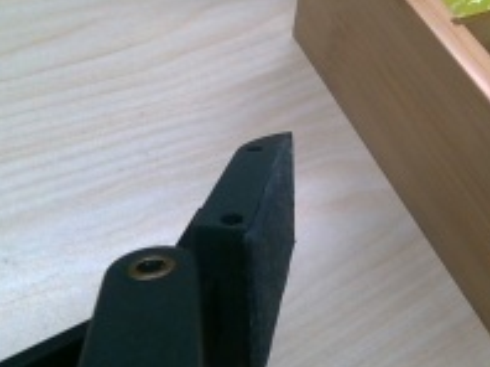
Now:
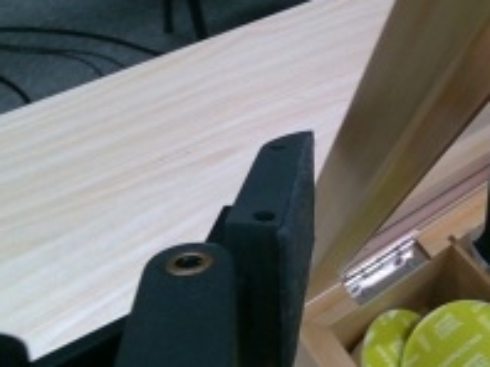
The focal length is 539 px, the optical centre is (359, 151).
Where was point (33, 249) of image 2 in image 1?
out of view
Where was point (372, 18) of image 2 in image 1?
out of view
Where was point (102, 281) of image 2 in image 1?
out of view
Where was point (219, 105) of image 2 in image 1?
out of view
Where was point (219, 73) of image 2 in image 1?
out of view
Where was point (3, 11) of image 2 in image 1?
out of view
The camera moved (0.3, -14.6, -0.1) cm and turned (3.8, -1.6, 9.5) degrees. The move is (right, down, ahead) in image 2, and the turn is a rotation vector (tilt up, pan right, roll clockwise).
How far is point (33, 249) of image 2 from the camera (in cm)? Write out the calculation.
Same point in image 1: out of view, so can't triangulate
Estimated depth ≈ 30.2 cm
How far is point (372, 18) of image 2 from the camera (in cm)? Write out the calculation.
Same point in image 1: out of view, so can't triangulate
Estimated depth ≈ 46.7 cm
